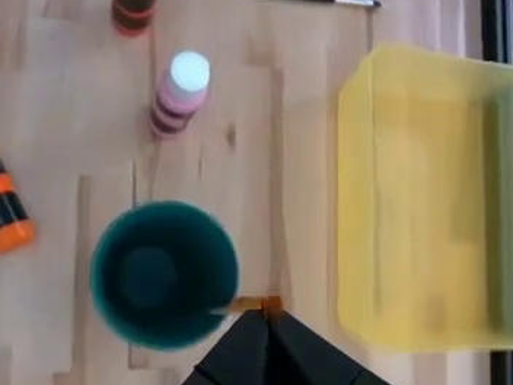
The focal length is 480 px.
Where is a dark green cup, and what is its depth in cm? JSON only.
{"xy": [161, 276], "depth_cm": 38.8}
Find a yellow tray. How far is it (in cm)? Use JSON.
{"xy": [445, 199], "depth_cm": 47.6}
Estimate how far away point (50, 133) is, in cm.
37.5
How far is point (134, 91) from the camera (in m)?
0.40
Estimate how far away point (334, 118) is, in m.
0.45
